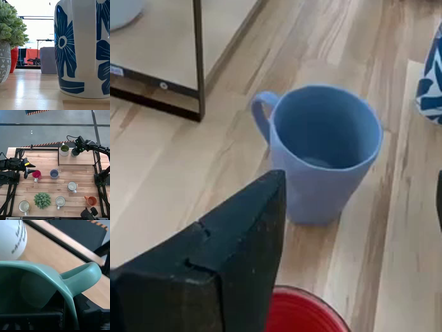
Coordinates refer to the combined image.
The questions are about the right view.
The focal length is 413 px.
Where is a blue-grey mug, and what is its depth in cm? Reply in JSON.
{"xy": [324, 150], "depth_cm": 39.2}
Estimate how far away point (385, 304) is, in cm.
33.2
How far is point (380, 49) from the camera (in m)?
0.572
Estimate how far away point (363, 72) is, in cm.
52.9
